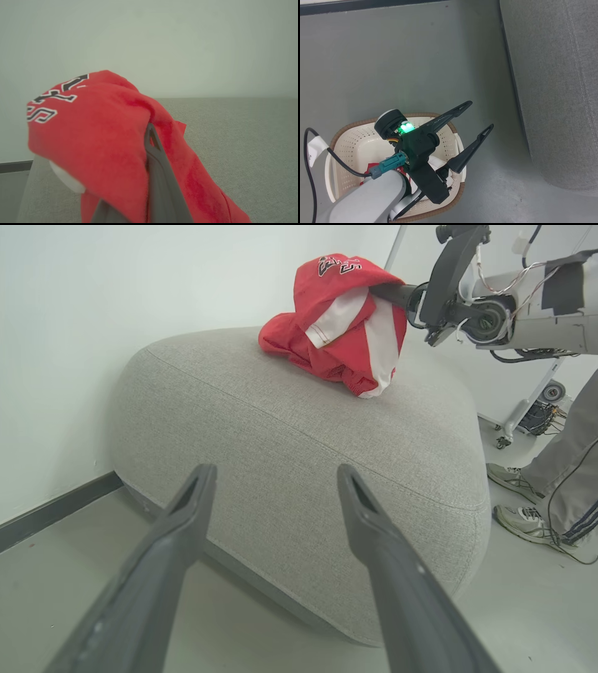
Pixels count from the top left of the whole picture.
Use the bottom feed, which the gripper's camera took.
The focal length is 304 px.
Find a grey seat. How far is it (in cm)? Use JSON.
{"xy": [297, 431], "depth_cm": 35.9}
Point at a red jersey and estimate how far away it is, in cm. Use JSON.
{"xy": [348, 318], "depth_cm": 35.2}
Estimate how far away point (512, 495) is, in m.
1.107
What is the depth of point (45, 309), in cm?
35.2
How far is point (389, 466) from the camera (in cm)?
33.7
